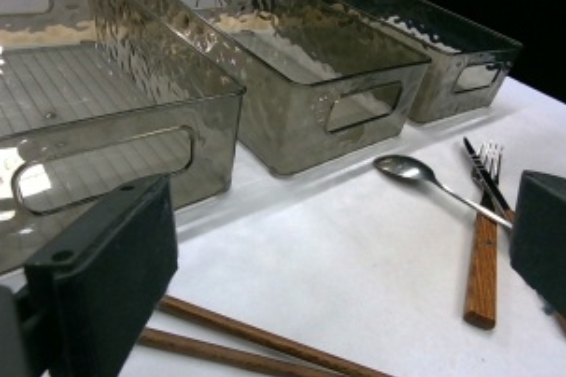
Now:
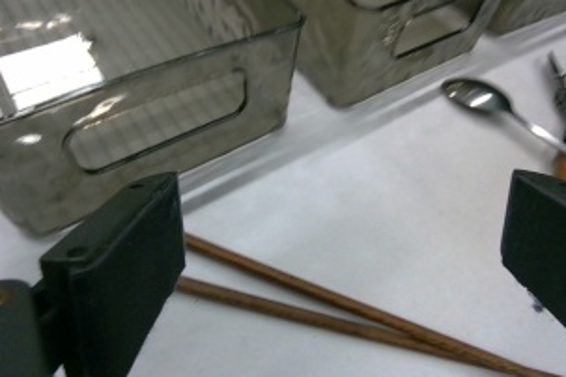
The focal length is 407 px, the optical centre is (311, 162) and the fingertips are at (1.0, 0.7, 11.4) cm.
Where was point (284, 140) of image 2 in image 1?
[228, 203]
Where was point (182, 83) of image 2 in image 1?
[134, 132]
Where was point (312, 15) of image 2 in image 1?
[255, 95]
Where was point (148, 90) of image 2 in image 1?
[102, 136]
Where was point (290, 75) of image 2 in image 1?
[233, 142]
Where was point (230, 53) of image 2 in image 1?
[179, 110]
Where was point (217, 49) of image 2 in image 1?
[167, 106]
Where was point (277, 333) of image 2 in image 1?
out of view
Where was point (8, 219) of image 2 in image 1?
out of view
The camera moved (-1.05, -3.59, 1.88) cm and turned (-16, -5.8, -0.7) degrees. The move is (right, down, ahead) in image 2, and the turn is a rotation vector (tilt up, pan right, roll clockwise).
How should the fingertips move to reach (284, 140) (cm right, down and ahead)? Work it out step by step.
Same point in image 1: (228, 203)
Lens distortion: small
Without the rotation = (228, 203) rotated by (16, 5.8, 0.7) degrees = (270, 88)
Shift in y = 88 - 140 = -52 px
Pixels from centre = 88 - 162 = -74 px
Depth = (focal length * move down - pixels from centre * move ahead) / shift = (407 * (-3.59) - (-74) * 1.88) / (-52) = (-1461.13 - (-139.12)) / (-52) = -1322.01 / (-52) = 25.4 cm
Right of the camera = (x - centre x) * depth / focal length = (284 - 311) * 25.4 / 407 = -1.7 cm
Down from the camera = (y - centre y) * depth / focal length = (140 - 162) * 25.4 / 407 = -1.4 cm
Offset = (right, down, depth) - fingertips = (-1.7, -1.4, 25.4) - (1.0, 0.7, 11.4) = (-2.7, -2.1, 14.0) cm
If I closed now, would that point be between the fingertips? no
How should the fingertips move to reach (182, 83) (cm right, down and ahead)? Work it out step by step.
Same point in image 1: (134, 132)
Lens distortion: small
Without the rotation = (134, 132) rotated by (16, 5.8, 0.7) degrees = (173, 14)
Shift in y = 14 - 83 = -69 px
Pixels from centre = 14 - 162 = -148 px
Depth = (focal length * move down - pixels from centre * move ahead) / shift = (407 * (-3.59) - (-148) * 1.88) / (-69) = (-1461.13 - (-278.24)) / (-69) = -1182.89 / (-69) = 17.1 cm
Right of the camera = (x - centre x) * depth / focal length = (182 - 311) * 17.1 / 407 = -5.4 cm
Down from the camera = (y - centre y) * depth / focal length = (83 - 162) * 17.1 / 407 = -3.3 cm
Offset = (right, down, depth) - fingertips = (-5.4, -3.3, 17.1) - (1.0, 0.7, 11.4) = (-6.4, -4.0, 5.7) cm
If I closed now, would that point be between the fingertips? no
